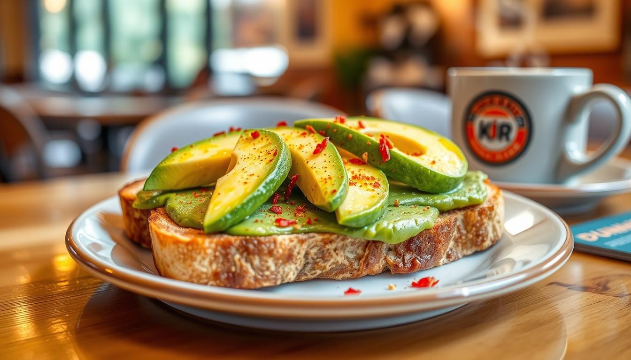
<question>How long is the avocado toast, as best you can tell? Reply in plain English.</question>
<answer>around 17.7 centimeters</answer>
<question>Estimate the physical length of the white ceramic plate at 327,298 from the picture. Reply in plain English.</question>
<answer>I make the white ceramic plate at 327,298 about 19.5 centimeters.</answer>
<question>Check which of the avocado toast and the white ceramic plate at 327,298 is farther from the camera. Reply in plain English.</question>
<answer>I think the avocado toast.</answer>
